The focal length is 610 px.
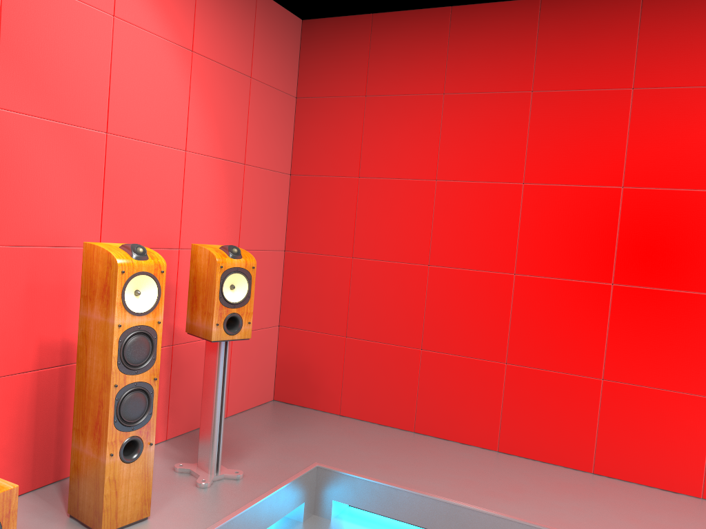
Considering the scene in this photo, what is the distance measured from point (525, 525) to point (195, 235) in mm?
2103

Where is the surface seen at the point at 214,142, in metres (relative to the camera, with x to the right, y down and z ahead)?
(-0.75, -0.66, 3.29)

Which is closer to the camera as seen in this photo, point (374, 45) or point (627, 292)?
point (627, 292)

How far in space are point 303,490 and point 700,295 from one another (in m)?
2.14

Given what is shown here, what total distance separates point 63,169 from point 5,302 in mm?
569

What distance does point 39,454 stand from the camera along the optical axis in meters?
2.51

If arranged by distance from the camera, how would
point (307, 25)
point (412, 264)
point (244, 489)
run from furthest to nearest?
point (307, 25), point (412, 264), point (244, 489)

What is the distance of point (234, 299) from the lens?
2.69 metres

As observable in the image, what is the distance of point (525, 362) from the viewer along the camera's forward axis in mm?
3348

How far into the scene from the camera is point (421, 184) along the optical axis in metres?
3.60

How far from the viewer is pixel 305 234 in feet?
13.0

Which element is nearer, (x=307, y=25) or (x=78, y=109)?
(x=78, y=109)

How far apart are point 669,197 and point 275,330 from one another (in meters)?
2.43

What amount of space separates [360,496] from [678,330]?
1.76 m

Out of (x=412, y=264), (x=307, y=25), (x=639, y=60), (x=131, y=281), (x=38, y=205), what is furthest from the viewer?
(x=307, y=25)

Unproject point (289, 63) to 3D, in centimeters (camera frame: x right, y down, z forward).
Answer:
(-40, -127, 386)

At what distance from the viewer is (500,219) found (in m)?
3.40

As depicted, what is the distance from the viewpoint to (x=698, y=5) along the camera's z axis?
117 inches

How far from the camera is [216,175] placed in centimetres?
334

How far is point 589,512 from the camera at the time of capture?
2721 millimetres

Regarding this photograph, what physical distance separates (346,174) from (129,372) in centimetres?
202

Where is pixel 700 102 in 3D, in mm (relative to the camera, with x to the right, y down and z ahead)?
(1686, -785, 2970)
